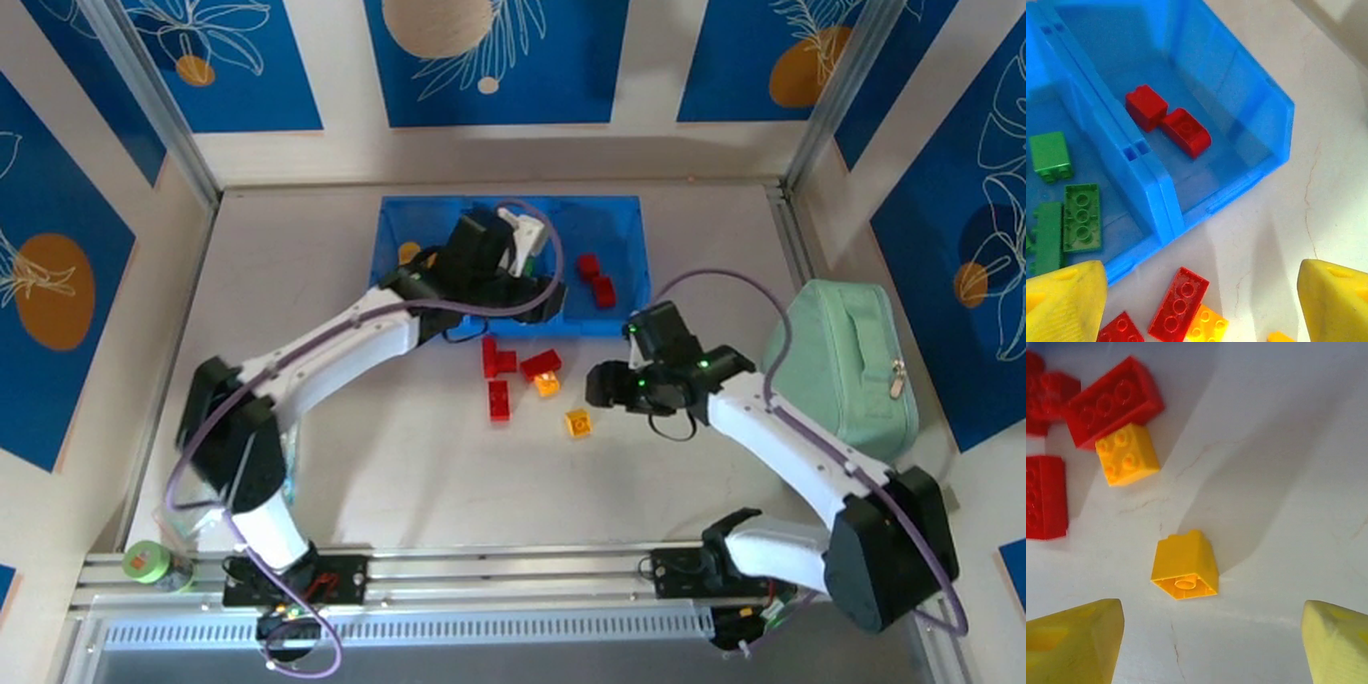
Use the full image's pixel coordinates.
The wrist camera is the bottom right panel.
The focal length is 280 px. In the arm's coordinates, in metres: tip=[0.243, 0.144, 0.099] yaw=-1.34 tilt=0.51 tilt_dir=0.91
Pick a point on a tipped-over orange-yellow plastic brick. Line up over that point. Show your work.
Tipped-over orange-yellow plastic brick: pixel (1185, 565)
Spot straight below the gripper: (1258, 557)
Offset right in the image ≈ -0.038 m
Offset up in the image ≈ -0.002 m
Image right, in the arm's axes = (cos(yaw), sin(yaw)) = (cos(-1.34), sin(-1.34)) = (0.229, -0.973)
Image up, in the arm's axes = (-sin(yaw), cos(yaw)) = (0.973, 0.229)
Move = offset right · image right + offset up · image up = -0.038 · (0.229, -0.973) + (-0.002) · (0.973, 0.229) = (-0.011, 0.037) m
Target = tip + move = (0.243, 0.144) + (-0.011, 0.037) = (0.232, 0.181) m
Length of the move = √((-0.011)² + 0.037²) = 0.039 m
Lined up already (within 0.02 m)? 0.039 ≥ 0.02, so no
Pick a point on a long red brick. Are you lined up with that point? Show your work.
Long red brick: pixel (1114, 400)
Spot straight below the gripper: (1258, 557)
Offset right in the image ≈ -0.088 m
Offset up in the image ≈ 0.099 m
Image right, in the arm's axes = (cos(yaw), sin(yaw)) = (cos(-1.34), sin(-1.34)) = (0.229, -0.973)
Image up, in the arm's axes = (-sin(yaw), cos(yaw)) = (0.973, 0.229)
Move = offset right · image right + offset up · image up = -0.088 · (0.229, -0.973) + 0.099 · (0.973, 0.229) = (0.076, 0.108) m
Target = tip + move = (0.243, 0.144) + (0.076, 0.108) = (0.319, 0.252) m
Length of the move = √(0.076² + 0.108²) = 0.132 m
Lined up (within 0.02 m)? 0.132 ≥ 0.02, so no
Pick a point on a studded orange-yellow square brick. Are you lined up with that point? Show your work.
Studded orange-yellow square brick: pixel (1126, 453)
Spot straight below the gripper: (1258, 557)
Offset right in the image ≈ -0.081 m
Offset up in the image ≈ 0.065 m
Image right, in the arm's axes = (cos(yaw), sin(yaw)) = (cos(-1.34), sin(-1.34)) = (0.229, -0.973)
Image up, in the arm's axes = (-sin(yaw), cos(yaw)) = (0.973, 0.229)
Move = offset right · image right + offset up · image up = -0.081 · (0.229, -0.973) + 0.065 · (0.973, 0.229) = (0.045, 0.094) m
Target = tip + move = (0.243, 0.144) + (0.045, 0.094) = (0.288, 0.238) m
Length of the move = √(0.045² + 0.094²) = 0.104 m
Lined up (within 0.02 m)? 0.104 ≥ 0.02, so no
